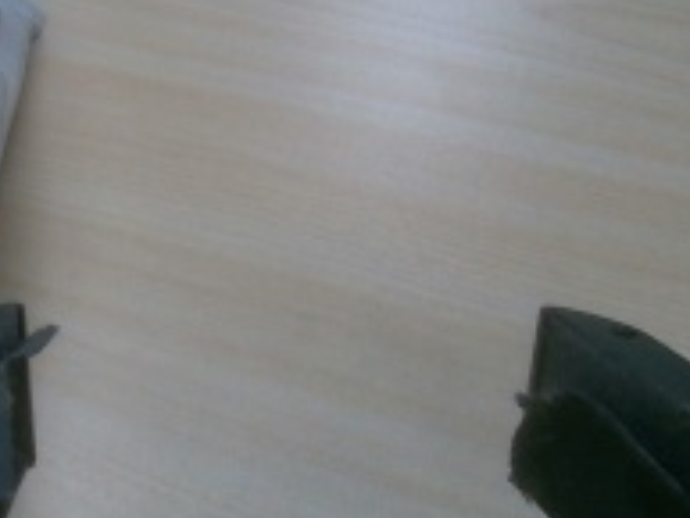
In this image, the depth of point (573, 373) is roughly 9.4 centimeters.
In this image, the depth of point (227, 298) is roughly 16.7 centimeters.
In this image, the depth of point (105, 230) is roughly 17.6 centimeters.
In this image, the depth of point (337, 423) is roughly 15.0 centimeters.
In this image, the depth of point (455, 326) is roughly 16.6 centimeters.
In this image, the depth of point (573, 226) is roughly 18.6 centimeters.
